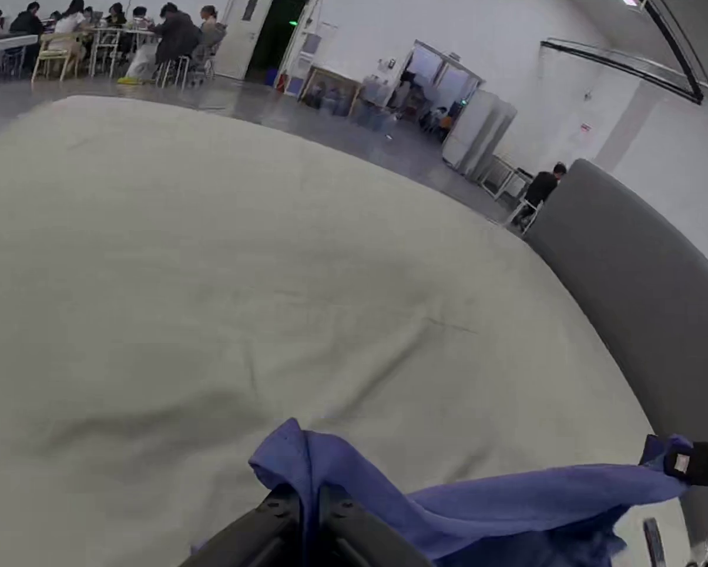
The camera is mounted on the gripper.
Operator: Tell me how far it is between the spot at (33, 329) and the spot at (303, 268).
(A) 12.4 centimeters
(B) 21.0 centimeters
(C) 35.5 centimeters
Robot: C
Operator: Tell me how far it is between the spot at (395, 470) and the spot at (579, 286).
(A) 201.4 centimeters
(B) 325.5 centimeters
(C) 525.9 centimeters
(D) 124.6 centimeters
Robot: D
Operator: Tell me how far it is between the spot at (508, 324) and the spot at (93, 463).
(A) 34.2 centimeters
(B) 316.5 centimeters
(C) 150.8 centimeters
(D) 71.8 centimeters
Robot: D
Operator: I'm trying to figure out how much farther back the spot at (579, 286) is than the spot at (33, 329). Any idea?
(A) 94.8 centimeters
(B) 23.6 centimeters
(C) 47.3 centimeters
(D) 11.7 centimeters
Robot: A
